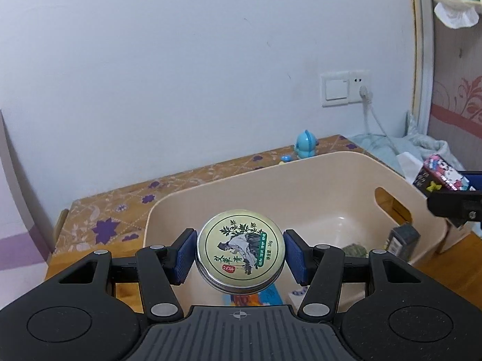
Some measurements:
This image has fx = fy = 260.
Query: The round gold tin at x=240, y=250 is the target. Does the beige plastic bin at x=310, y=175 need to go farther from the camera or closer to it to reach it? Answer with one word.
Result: closer
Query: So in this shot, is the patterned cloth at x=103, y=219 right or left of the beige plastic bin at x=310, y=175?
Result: left
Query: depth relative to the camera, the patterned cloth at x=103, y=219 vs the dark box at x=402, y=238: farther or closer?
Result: farther
